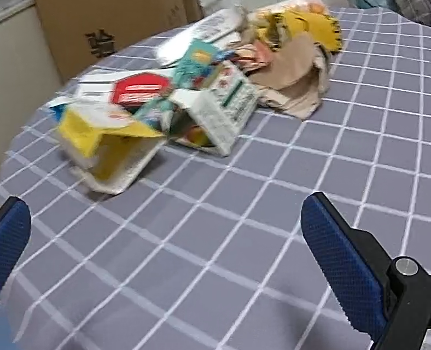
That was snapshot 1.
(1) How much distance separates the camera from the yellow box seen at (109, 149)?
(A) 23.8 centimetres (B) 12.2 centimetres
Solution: A
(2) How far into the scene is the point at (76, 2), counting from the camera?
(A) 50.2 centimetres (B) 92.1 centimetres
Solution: B
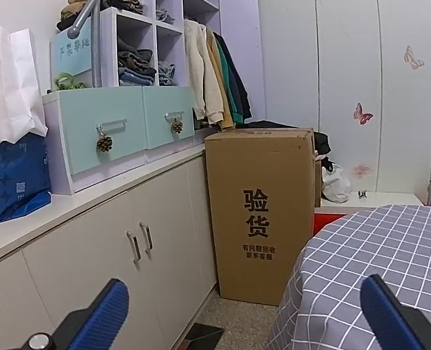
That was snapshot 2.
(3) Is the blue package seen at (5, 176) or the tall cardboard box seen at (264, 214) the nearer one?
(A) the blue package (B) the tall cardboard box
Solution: A
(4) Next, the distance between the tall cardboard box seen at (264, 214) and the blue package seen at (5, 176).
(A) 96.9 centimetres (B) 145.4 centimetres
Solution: A
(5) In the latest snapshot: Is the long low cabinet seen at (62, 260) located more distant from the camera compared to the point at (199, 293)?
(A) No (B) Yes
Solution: A
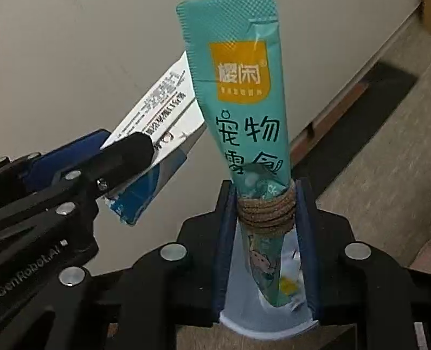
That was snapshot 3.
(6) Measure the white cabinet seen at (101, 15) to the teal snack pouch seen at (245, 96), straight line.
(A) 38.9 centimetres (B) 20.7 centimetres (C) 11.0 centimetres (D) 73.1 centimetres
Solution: A
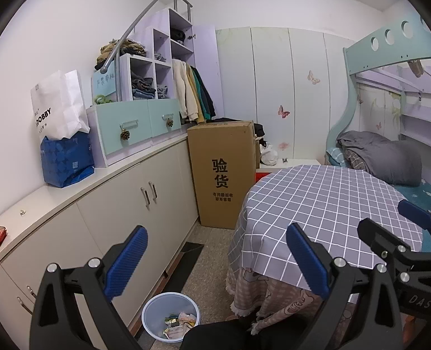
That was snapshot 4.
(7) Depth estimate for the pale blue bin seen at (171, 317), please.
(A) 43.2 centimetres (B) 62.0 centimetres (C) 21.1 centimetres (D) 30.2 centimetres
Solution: B
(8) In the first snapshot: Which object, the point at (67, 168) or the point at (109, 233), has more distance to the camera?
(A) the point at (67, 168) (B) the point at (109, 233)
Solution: A
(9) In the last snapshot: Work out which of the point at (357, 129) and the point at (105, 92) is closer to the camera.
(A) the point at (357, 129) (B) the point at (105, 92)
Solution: B
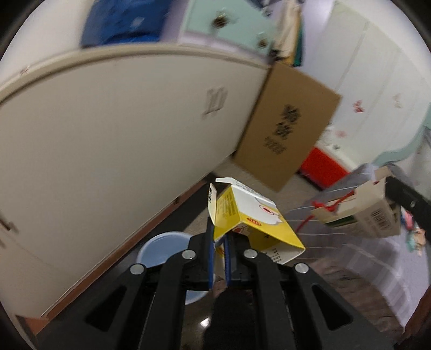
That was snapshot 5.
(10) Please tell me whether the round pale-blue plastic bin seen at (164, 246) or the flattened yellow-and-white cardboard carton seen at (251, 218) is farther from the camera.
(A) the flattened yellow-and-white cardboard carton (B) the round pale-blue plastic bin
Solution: B
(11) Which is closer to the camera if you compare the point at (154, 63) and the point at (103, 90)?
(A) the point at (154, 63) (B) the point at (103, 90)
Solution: B
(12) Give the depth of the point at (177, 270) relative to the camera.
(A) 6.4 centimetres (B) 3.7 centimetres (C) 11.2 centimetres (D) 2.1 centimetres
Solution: A
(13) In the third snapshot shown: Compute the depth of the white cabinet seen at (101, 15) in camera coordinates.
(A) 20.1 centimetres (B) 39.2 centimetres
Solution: B
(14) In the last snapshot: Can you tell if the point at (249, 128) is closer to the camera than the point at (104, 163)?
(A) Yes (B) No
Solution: B
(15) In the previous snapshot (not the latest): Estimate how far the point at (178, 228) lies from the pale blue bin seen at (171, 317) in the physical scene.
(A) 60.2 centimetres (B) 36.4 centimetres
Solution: A
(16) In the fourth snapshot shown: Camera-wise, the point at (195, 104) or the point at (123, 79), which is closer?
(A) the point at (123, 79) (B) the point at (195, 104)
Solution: A
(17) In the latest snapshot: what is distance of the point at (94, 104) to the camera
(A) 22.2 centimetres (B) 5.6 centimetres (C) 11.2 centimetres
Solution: A
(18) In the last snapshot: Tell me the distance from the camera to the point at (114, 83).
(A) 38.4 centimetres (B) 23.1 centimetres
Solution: B
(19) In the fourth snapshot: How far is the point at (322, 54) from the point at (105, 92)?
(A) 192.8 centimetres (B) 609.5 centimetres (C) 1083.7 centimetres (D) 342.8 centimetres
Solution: A
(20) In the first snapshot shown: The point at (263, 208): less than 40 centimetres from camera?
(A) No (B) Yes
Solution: B
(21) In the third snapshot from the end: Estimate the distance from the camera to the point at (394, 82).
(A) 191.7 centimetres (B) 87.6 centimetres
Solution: B
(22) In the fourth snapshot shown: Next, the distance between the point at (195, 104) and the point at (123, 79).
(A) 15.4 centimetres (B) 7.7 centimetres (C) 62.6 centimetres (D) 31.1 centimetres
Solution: C
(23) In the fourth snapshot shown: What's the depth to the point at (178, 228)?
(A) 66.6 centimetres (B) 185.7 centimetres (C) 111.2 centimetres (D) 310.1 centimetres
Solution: C
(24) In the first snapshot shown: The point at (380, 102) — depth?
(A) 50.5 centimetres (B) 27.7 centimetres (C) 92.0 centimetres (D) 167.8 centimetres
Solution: B
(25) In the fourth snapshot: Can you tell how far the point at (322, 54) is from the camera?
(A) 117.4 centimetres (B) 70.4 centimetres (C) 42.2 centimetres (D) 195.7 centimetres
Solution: A
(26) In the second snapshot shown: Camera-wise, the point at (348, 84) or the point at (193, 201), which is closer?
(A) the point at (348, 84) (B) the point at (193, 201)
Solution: B
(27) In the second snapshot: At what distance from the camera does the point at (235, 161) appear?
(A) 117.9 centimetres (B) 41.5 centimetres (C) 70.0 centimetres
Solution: A
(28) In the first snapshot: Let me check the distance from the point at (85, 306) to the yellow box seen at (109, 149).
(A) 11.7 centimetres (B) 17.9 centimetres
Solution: A
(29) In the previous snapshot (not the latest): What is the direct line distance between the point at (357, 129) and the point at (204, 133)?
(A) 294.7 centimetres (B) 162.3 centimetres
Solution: B
